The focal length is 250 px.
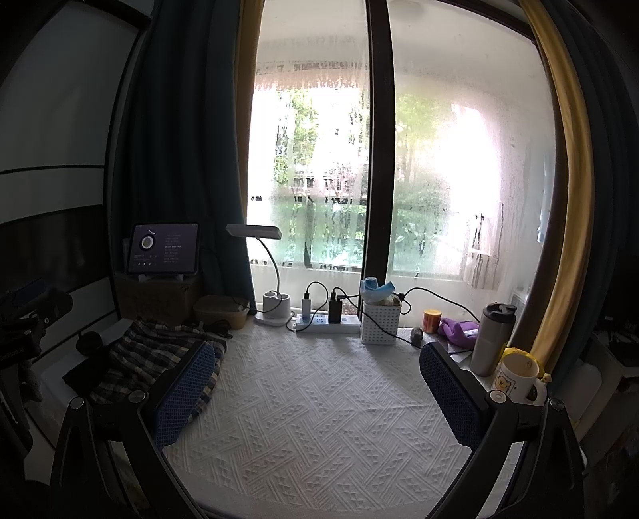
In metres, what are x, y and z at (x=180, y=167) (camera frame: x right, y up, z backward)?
(-0.419, 0.326, -0.621)

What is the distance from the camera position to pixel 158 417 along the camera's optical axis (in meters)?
0.060

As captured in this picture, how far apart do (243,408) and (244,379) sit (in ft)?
0.275

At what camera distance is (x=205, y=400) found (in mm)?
395

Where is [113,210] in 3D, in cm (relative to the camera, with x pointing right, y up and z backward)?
(-65.1, 20.3, -56.9)

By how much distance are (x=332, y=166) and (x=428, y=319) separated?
0.541 meters

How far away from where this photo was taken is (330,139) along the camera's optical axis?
0.666 m

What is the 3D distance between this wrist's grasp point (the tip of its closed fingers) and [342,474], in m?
0.301

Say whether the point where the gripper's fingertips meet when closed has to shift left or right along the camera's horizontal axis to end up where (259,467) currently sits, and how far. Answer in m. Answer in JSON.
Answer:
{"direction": "left", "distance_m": 0.089}

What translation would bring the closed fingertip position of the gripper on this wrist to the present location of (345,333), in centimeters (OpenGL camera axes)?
(7.8, -13.5, -55.7)

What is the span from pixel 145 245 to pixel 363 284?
66.1 cm

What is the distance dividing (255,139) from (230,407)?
738mm

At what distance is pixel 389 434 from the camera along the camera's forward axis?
348 millimetres

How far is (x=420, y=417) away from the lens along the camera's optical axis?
1.240 feet

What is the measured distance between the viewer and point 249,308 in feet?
2.306

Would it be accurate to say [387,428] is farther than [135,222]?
No

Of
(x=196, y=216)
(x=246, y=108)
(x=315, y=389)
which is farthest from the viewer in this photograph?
(x=196, y=216)

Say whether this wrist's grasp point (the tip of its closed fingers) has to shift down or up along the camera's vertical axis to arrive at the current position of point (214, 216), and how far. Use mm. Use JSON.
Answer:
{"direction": "up", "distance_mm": 204}

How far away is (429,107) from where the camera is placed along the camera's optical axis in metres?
0.573

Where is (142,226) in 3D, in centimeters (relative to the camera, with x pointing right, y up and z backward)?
(-54.4, 14.8, -61.9)

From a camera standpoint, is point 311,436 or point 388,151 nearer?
point 311,436

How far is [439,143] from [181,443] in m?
0.958

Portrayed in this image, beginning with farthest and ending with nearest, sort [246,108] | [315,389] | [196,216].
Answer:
1. [196,216]
2. [246,108]
3. [315,389]

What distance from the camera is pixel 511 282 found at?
2.223 feet

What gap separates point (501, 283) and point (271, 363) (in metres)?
0.799

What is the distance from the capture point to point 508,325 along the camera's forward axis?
401mm

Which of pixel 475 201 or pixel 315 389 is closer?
pixel 315 389
